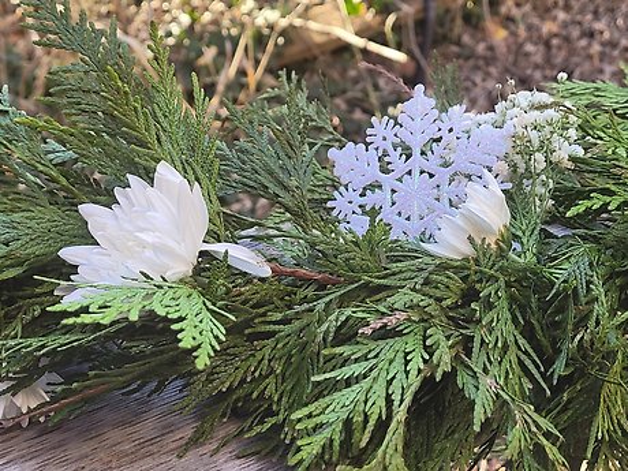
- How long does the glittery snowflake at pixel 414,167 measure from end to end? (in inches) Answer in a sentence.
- The real-world length of the glittery snowflake at pixel 414,167 comes to approximately 4.0 inches.
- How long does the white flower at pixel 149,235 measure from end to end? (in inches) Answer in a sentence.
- The real-world length of the white flower at pixel 149,235 comes to approximately 3.7 inches.
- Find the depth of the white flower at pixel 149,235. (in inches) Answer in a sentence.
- Along the camera's viewing axis, the white flower at pixel 149,235 is 21.5 inches out.
